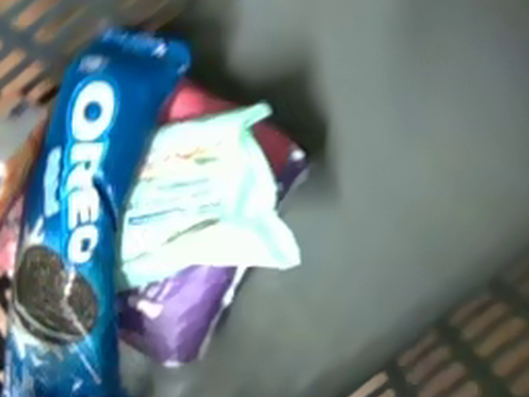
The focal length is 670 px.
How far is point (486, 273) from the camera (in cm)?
38.8
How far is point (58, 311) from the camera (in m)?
0.31
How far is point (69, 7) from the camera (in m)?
0.30
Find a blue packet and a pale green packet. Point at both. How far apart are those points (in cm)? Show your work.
Blue packet: at (120, 79), depth ~ 31.5 cm
Pale green packet: at (203, 218), depth ~ 33.1 cm
Gap across the image ~ 7.6 cm
Depth gap = 33.1 - 31.5 = 1.6 cm
Straight-line distance = sqrt(gap across the image**2 + depth gap**2) = sqrt(7.6**2 + 1.6**2) = 7.8 cm
